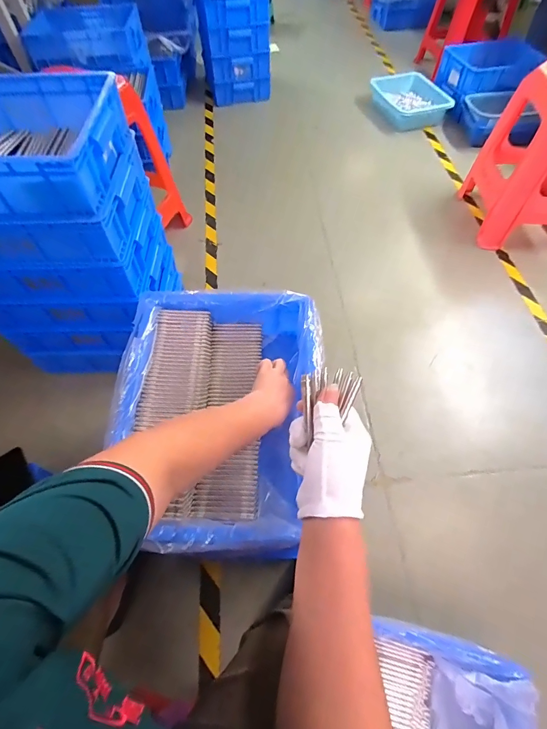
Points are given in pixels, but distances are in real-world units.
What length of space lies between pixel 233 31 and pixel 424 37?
1077 mm

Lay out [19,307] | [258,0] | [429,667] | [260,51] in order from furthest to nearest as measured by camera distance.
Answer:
[260,51], [258,0], [19,307], [429,667]

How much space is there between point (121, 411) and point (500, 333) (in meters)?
1.062

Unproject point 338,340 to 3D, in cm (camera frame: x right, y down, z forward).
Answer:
(19.8, -7.4, 110.6)

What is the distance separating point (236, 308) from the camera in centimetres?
67.7

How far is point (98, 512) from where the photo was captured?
0.260 metres

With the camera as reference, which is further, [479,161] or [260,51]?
[260,51]

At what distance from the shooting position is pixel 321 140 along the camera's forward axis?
6.709 feet

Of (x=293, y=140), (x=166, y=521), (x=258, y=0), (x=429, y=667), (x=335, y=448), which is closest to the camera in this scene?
(x=335, y=448)

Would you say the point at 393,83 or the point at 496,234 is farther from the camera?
the point at 393,83

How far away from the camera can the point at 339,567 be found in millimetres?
300

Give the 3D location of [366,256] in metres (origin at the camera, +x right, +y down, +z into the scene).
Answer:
(0.333, -0.387, 1.292)

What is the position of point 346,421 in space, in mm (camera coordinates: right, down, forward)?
(69, 54, 344)

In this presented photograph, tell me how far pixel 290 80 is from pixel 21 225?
6.142 ft

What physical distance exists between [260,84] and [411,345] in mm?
1593

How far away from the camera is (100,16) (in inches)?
61.06

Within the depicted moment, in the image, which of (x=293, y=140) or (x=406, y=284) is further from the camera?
(x=293, y=140)

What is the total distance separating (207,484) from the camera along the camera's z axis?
55.4 cm

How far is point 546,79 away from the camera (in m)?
1.020

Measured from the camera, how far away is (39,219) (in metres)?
0.642

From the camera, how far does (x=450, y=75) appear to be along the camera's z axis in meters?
1.667

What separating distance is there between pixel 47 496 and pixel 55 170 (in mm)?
529

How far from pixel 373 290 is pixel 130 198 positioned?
0.786m
